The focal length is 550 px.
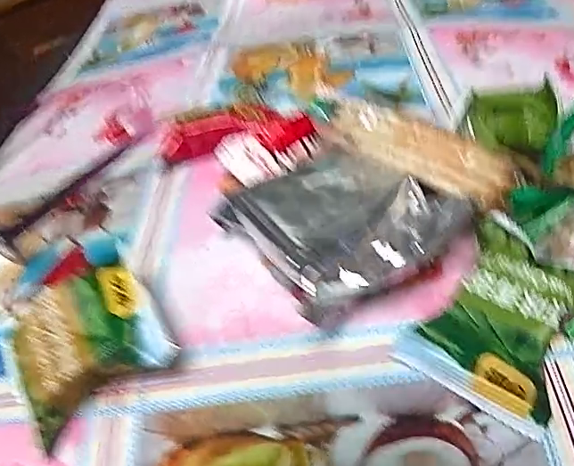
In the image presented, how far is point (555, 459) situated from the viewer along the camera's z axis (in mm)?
129

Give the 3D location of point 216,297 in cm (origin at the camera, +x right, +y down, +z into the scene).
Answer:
(-2.7, 2.3, 20.3)

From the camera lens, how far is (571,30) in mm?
371

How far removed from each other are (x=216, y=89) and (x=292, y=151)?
0.130 meters

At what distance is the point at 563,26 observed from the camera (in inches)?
14.91

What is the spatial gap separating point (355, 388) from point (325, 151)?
0.104 meters

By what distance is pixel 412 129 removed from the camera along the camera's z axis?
0.203 meters

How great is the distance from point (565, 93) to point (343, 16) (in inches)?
8.05

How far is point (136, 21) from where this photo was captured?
502 millimetres

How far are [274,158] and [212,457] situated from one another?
0.132 metres

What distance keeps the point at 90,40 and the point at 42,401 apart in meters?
0.433

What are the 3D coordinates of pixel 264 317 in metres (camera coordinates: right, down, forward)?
(-0.008, 0.029, 0.191)

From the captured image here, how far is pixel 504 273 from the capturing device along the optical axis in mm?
148

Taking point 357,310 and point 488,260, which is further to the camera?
point 357,310

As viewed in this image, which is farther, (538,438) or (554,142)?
(554,142)

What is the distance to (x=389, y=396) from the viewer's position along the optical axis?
0.514 feet

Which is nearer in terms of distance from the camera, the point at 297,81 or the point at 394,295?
the point at 394,295

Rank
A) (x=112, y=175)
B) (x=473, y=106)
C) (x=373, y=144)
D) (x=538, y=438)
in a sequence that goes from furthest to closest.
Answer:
(x=112, y=175) → (x=473, y=106) → (x=373, y=144) → (x=538, y=438)

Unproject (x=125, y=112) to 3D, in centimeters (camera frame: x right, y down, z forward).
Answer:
(-11.0, -8.2, 34.9)

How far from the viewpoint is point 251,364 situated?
0.176 meters

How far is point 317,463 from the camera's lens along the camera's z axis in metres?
0.144

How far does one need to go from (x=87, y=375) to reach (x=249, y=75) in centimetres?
24.2

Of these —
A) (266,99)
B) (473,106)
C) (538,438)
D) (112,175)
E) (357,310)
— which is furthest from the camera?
(266,99)
